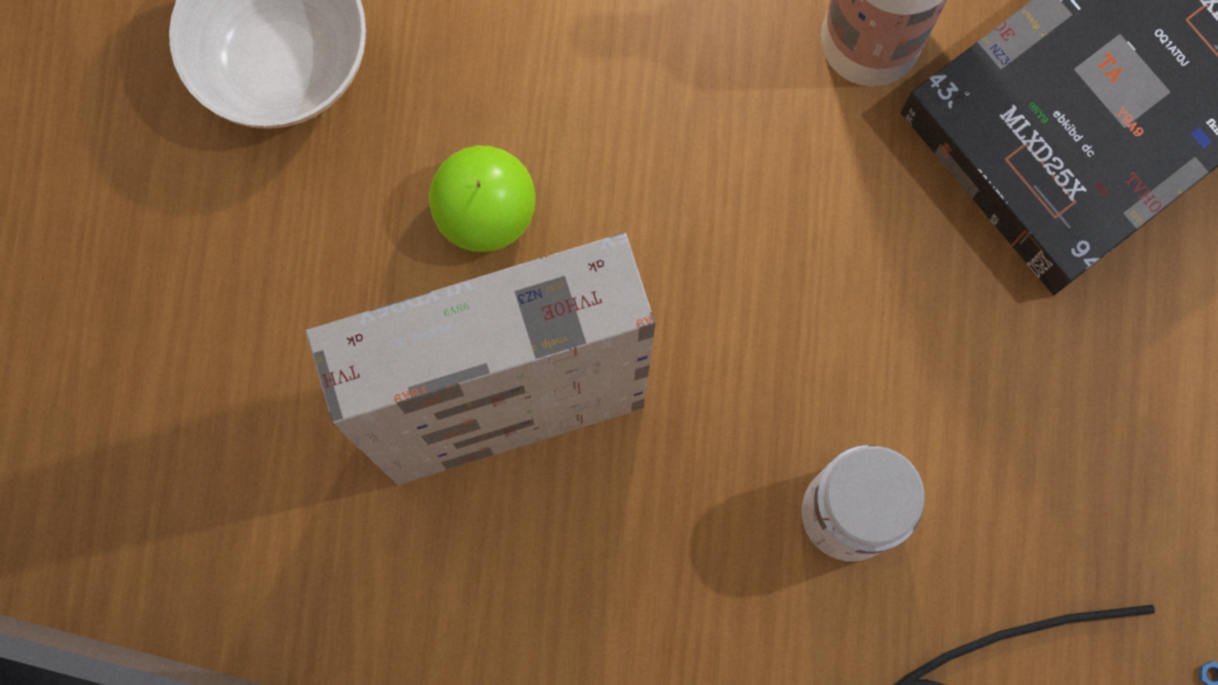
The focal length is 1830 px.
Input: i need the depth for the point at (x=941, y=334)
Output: ~1.33 meters
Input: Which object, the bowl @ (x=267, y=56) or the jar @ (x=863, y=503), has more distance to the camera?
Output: the bowl
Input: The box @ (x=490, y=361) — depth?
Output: ~1.00 meters
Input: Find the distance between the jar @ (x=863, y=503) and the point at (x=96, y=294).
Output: ~0.58 meters
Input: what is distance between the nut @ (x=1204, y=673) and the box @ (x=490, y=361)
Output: ~0.60 meters
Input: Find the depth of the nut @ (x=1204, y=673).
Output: ~1.28 meters
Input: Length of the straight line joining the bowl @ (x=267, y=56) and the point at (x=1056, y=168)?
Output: ~0.58 meters
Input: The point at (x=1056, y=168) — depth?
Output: ~1.30 meters
